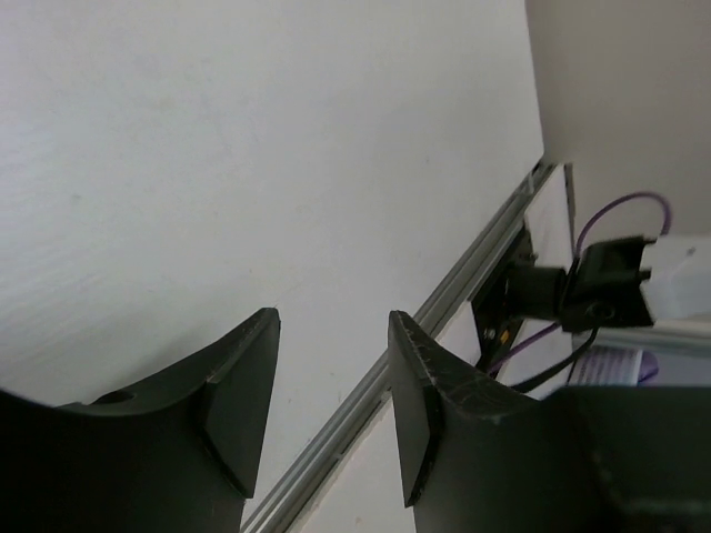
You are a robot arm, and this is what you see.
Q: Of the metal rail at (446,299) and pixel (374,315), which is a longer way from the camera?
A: metal rail at (446,299)
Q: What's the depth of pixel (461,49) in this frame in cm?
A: 41
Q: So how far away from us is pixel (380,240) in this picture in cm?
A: 32
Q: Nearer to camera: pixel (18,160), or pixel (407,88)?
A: pixel (18,160)
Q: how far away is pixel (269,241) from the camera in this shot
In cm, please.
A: 24
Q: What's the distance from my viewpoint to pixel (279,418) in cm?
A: 25
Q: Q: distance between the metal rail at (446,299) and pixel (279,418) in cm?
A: 21
